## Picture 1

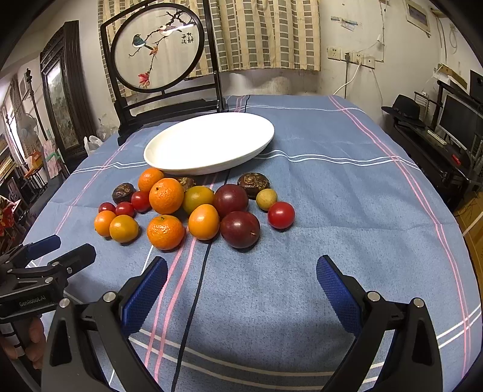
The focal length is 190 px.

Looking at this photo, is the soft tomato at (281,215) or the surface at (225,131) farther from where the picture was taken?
The surface at (225,131).
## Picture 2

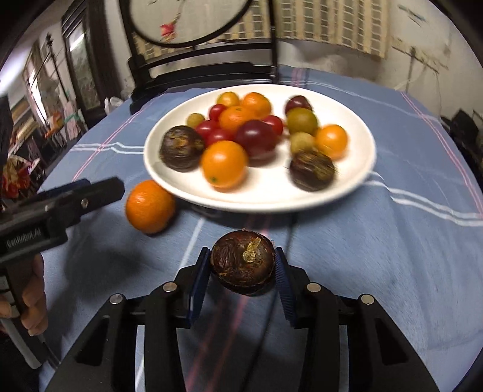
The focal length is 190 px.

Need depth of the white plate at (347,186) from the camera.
~114 millimeters.
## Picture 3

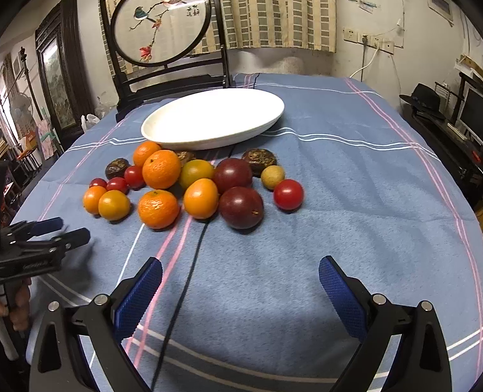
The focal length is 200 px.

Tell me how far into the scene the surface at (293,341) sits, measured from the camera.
~106 millimeters.
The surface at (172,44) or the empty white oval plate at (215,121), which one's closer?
The empty white oval plate at (215,121).
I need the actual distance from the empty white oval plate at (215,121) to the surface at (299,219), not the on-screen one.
~252 millimeters.
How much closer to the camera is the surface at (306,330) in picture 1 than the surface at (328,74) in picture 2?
271 millimeters.
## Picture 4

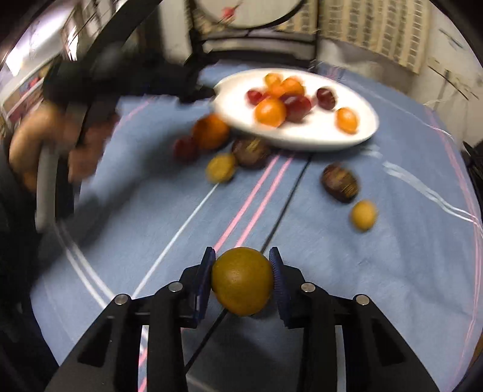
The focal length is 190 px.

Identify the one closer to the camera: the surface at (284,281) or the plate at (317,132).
The surface at (284,281).
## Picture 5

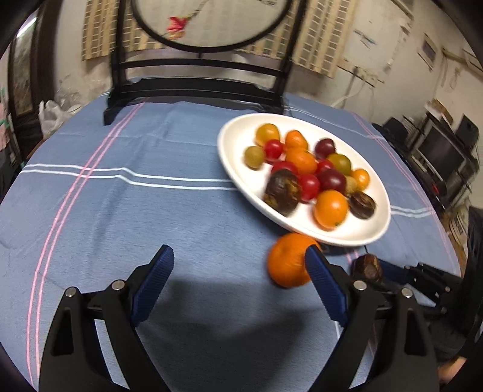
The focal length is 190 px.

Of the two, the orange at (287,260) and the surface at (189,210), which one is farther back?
The surface at (189,210).
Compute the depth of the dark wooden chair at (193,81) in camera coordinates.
~305 millimeters.
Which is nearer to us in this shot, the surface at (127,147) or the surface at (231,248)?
The surface at (231,248).
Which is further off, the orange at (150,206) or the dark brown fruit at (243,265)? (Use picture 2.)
The orange.
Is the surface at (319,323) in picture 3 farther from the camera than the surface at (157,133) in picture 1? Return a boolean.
False
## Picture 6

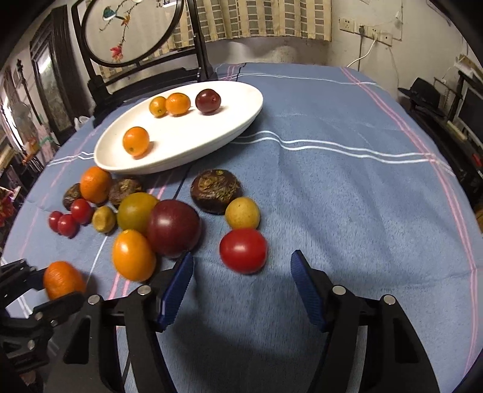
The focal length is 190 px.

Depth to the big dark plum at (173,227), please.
~112 millimeters.
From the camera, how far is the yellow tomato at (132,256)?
~104 millimeters.
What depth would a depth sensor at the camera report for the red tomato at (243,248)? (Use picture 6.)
~107 millimeters.
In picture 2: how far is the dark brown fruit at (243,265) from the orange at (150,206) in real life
~80 millimeters.
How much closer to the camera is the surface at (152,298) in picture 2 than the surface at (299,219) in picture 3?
115 millimeters.
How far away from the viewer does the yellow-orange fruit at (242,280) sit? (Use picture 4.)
~89 millimeters.
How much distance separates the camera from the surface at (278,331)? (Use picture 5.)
~115 millimeters.
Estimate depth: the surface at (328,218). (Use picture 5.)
~164 millimeters.
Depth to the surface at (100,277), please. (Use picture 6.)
~124 millimeters.
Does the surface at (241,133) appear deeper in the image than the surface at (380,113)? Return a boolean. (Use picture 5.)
False
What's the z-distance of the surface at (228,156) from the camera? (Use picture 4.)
~179 millimeters.
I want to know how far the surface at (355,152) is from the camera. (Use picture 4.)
~200 millimeters.
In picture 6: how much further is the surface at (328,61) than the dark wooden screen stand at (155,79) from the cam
~368 millimeters.
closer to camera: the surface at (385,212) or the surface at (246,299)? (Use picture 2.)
The surface at (246,299).
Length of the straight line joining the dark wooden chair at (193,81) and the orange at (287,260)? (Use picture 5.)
~352 millimeters.
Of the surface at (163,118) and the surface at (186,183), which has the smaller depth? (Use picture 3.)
The surface at (186,183).
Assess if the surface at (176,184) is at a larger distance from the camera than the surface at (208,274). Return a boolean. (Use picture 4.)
True
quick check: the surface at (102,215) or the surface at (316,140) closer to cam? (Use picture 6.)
The surface at (102,215).
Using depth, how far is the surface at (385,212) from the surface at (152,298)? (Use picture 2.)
~185 millimeters.
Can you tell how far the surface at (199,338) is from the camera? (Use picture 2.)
~97 millimeters.
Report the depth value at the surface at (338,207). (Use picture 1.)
~215 millimeters.
